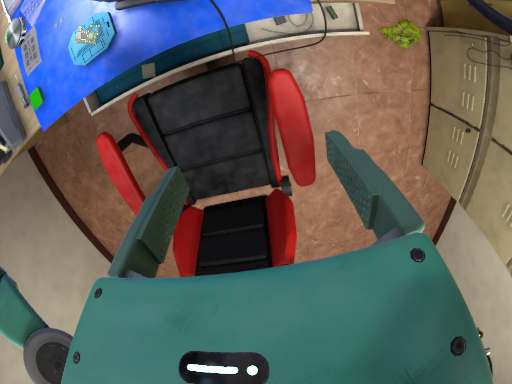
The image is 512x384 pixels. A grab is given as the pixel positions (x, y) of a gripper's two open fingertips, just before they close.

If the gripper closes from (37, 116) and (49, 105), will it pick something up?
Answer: No

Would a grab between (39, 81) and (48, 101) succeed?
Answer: No

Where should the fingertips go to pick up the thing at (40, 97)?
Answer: [[34, 85], [44, 109]]

